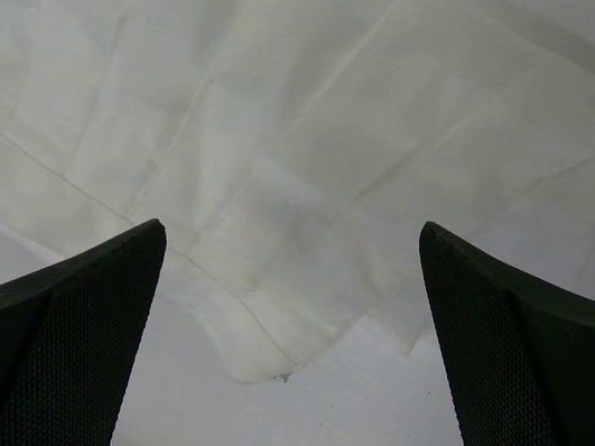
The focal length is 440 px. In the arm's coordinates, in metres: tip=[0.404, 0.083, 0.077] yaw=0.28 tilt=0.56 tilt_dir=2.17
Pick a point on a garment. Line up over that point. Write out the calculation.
Garment: at (242, 76)
Going straight down, the gripper lands at: (322, 170)
Error right in the image: about -0.037 m
Error up in the image: about 0.043 m
Image right, in the arm's axes = (cos(yaw), sin(yaw)) = (cos(0.28), sin(0.28)) = (0.961, 0.276)
Image up, in the arm's axes = (-sin(yaw), cos(yaw)) = (-0.276, 0.961)
Move = error right * image right + error up * image up = -0.037 * (0.961, 0.276) + 0.043 * (-0.276, 0.961) = (-0.047, 0.031) m
New position = tip + move = (0.404, 0.083) + (-0.047, 0.031) = (0.357, 0.114) m
Length of the move = sqrt((-0.047)^2 + 0.031^2) = 0.056 m
Lined up before moving (within 0.02 m)? 0.056 >= 0.02, so no
